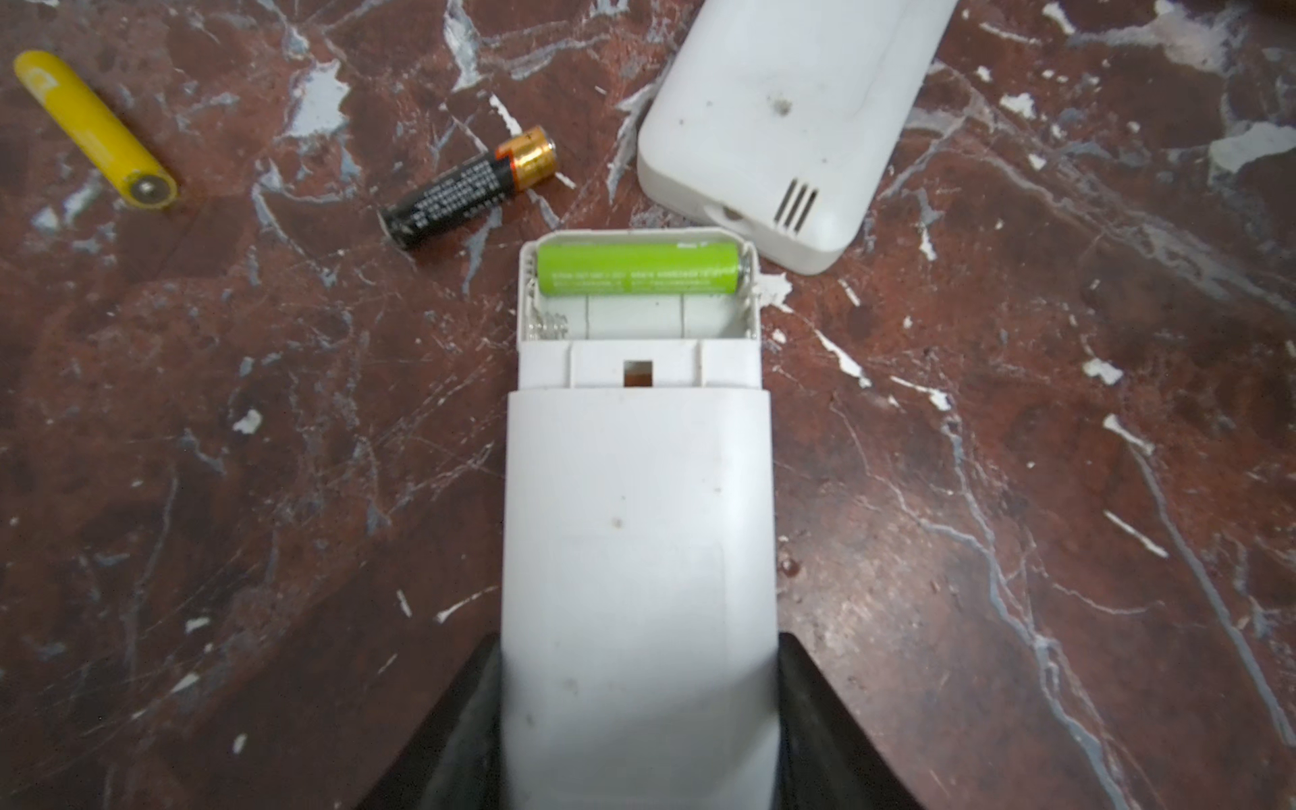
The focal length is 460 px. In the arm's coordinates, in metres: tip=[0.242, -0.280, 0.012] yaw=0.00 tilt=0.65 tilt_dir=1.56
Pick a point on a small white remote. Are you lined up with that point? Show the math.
Small white remote: pixel (636, 503)
Where the gripper would land if it went straight down: (641, 666)
Error right in the image ≈ -0.001 m
Error up in the image ≈ 0.032 m
Image right, in the arm's axes = (cos(yaw), sin(yaw)) = (cos(0.00), sin(0.00)) = (1.000, 0.000)
Image up, in the arm's axes = (-sin(yaw), cos(yaw)) = (0.000, 1.000)
Move = error right × image right + error up × image up = -0.001 × (1.000, 0.000) + 0.032 × (0.000, 1.000) = (-0.001, 0.032) m
Target = tip + move = (0.242, -0.280) + (-0.001, 0.032) = (0.241, -0.248) m
Distance to move = √((-0.001)² + 0.032²) = 0.032 m
Lined up (within 0.02 m)? 0.032 ≥ 0.02, so no
